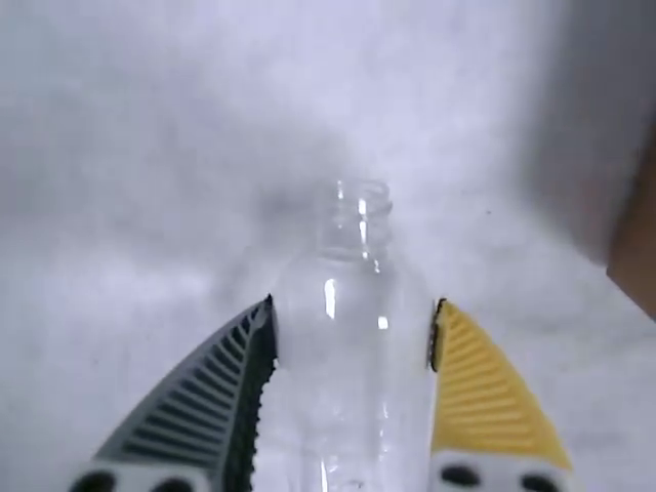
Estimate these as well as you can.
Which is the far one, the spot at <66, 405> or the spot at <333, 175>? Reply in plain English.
Given the spot at <66, 405> and the spot at <333, 175>, the farther one from the lens is the spot at <66, 405>.

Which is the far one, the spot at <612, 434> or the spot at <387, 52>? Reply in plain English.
Given the spot at <612, 434> and the spot at <387, 52>, the farther one from the lens is the spot at <612, 434>.

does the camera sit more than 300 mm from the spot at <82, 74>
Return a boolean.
false

